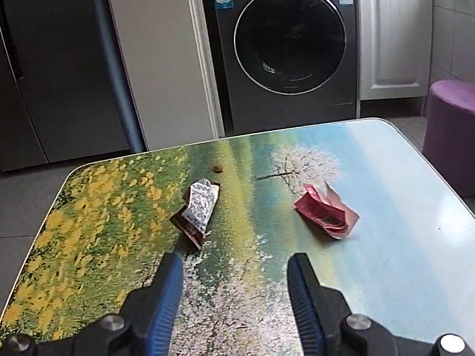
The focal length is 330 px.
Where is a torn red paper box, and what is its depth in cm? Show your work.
Pixel: (326, 210)
Opposite edges: (316, 223), (337, 193)
Size in the image = √((337 - 316)² + (223 - 193)²) = 37 px
True size ≈ 4.0 cm
Distance = focal length × true size / size in the image = 330 × 4.0 / 37 = 35.7 cm
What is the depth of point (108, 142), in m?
1.436
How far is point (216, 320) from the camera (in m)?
0.275
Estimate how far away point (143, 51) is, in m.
1.200
